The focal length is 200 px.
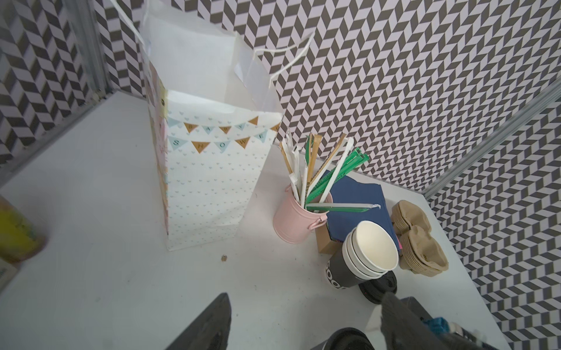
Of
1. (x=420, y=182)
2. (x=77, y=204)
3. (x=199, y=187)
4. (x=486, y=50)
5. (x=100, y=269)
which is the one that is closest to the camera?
(x=199, y=187)

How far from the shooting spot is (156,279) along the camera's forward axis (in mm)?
303

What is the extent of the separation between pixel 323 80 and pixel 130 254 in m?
0.56

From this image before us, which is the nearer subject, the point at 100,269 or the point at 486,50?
the point at 100,269

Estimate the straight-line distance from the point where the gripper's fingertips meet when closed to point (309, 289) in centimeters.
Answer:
33.4

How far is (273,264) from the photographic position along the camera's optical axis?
395mm

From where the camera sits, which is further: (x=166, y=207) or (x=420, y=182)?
(x=420, y=182)

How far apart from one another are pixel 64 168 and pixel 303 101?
0.53m

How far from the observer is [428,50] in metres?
0.52

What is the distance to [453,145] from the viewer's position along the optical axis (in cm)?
74.0

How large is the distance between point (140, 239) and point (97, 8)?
45.8cm

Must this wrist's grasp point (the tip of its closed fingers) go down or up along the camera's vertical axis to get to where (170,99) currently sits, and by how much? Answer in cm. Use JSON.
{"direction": "up", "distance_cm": 11.9}

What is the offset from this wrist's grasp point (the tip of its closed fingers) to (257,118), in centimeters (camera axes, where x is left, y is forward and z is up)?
(4.2, 11.1, 11.9)

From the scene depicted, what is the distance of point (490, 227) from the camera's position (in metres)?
0.69

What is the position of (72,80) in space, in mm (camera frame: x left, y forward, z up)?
(486, 426, 220)

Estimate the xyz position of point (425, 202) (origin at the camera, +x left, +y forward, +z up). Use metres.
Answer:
(-0.553, 0.855, -0.056)

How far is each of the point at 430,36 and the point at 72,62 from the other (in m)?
0.82

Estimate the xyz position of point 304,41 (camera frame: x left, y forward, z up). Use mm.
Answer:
(-17, 476, 336)

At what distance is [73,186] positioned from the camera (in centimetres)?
33.5

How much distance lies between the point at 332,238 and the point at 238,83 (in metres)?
0.33

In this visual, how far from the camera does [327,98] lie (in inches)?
22.69

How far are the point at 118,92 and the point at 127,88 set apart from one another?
0.02 metres

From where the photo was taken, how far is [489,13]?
0.47 m

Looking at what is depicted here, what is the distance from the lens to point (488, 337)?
1.695ft

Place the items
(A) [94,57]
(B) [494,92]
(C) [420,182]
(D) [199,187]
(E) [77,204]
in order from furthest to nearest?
(C) [420,182] → (B) [494,92] → (A) [94,57] → (E) [77,204] → (D) [199,187]

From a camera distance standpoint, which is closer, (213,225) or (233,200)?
(233,200)

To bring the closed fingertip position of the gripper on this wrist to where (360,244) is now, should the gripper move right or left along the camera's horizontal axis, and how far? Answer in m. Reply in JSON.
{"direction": "right", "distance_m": 0.115}
